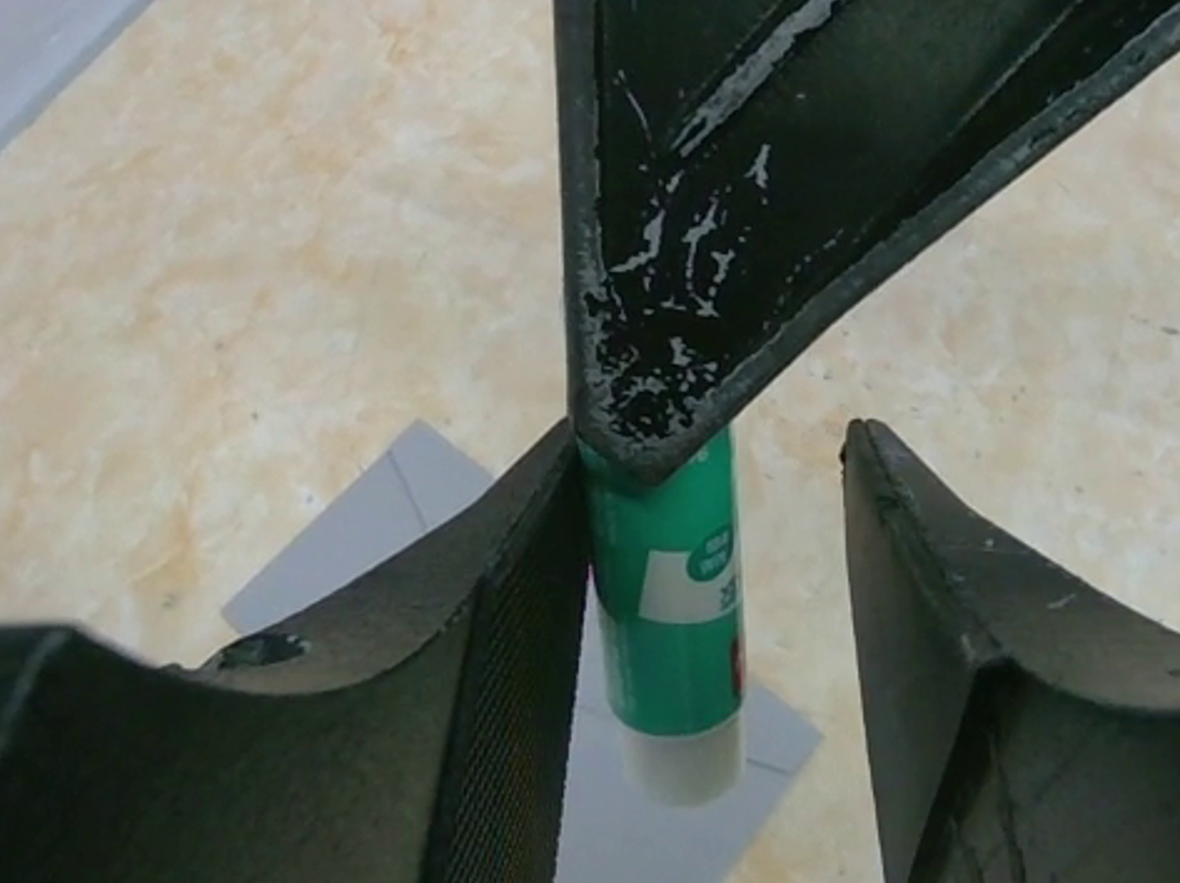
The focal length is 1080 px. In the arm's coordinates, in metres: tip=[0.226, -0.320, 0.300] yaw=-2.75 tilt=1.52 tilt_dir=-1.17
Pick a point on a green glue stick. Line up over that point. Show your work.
Green glue stick: at (662, 527)
Going straight down, the gripper lands at: (720, 449)
Gap right in the image ≈ -0.005 m
Gap up in the image ≈ -0.020 m
Image right, in the arm's axes = (cos(yaw), sin(yaw)) = (cos(-2.75), sin(-2.75)) = (-0.924, -0.382)
Image up, in the arm's axes = (-sin(yaw), cos(yaw)) = (0.382, -0.924)
Move = gap right · image right + gap up · image up = -0.005 · (-0.924, -0.382) + (-0.020) · (0.382, -0.924) = (-0.003, 0.020) m
New position = tip + move = (0.226, -0.320) + (-0.003, 0.020) = (0.223, -0.300) m
Distance to move = √((-0.003)² + 0.020²) = 0.02022 m
Lined up already (within 0.02 m)? 0.02022 ≥ 0.02, so no
